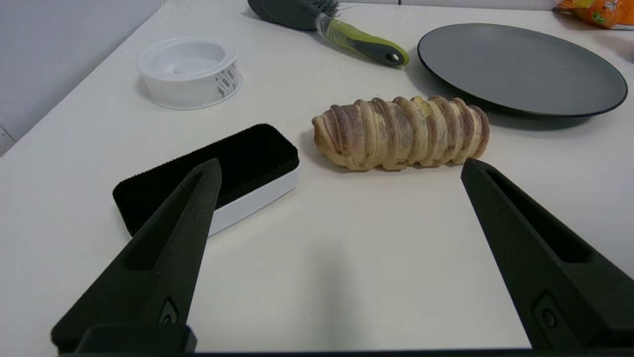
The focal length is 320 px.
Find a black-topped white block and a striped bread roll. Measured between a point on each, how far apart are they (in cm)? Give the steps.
Black-topped white block: pixel (247, 160), depth ≈ 22.7 cm
Striped bread roll: pixel (401, 132), depth ≈ 24.8 cm
Difference in the image plane ≈ 11.7 cm
Depth difference = 24.8 - 22.7 = 2.1 cm
Distance = sqrt(difference in the image plane^2 + depth difference^2) = sqrt(11.7^2 + 2.1^2) = 11.9 cm
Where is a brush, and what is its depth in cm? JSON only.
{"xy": [329, 30], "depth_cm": 42.5}
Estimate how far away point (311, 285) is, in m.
0.198
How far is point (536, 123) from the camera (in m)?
0.328
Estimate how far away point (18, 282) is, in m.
0.194
